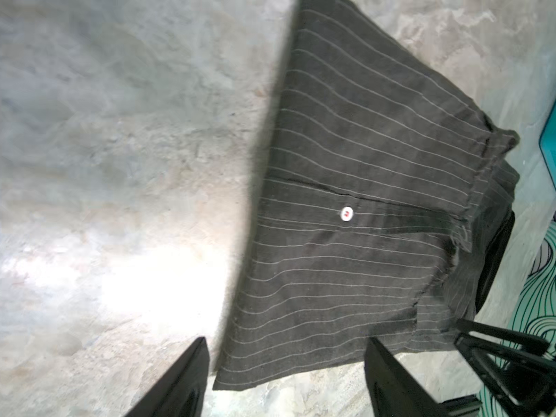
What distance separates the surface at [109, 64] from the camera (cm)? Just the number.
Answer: 12.2
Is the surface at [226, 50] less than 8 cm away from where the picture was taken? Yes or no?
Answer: No.
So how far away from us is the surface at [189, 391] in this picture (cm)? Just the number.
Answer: 7.4
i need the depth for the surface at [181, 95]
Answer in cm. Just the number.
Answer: 13.9
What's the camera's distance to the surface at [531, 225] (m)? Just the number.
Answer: 0.500
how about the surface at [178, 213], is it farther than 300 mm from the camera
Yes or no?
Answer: No.
